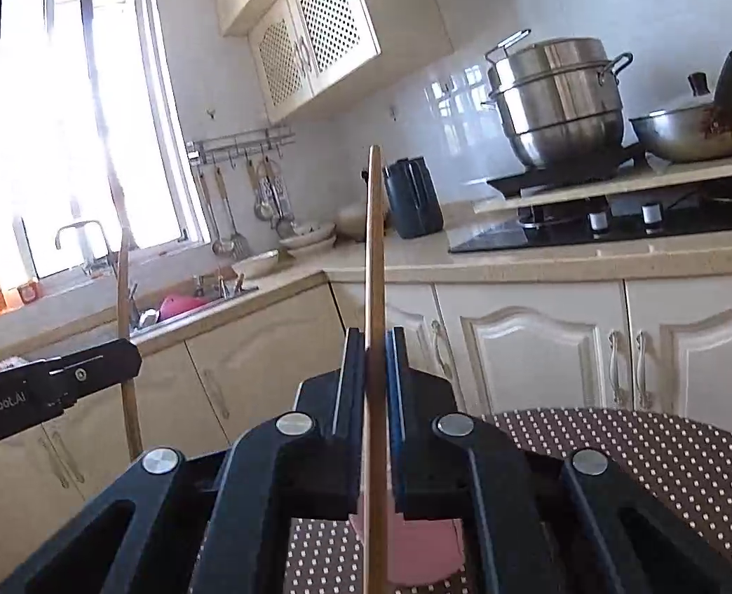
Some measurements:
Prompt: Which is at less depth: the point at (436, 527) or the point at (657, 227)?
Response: point at (436, 527)

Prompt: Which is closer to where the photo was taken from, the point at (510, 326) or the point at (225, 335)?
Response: point at (510, 326)

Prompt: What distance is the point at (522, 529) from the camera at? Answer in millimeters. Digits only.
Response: 59

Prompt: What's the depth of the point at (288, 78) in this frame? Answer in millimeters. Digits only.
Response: 1462

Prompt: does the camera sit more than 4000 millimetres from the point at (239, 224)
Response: No

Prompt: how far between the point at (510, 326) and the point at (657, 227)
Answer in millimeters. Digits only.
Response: 319

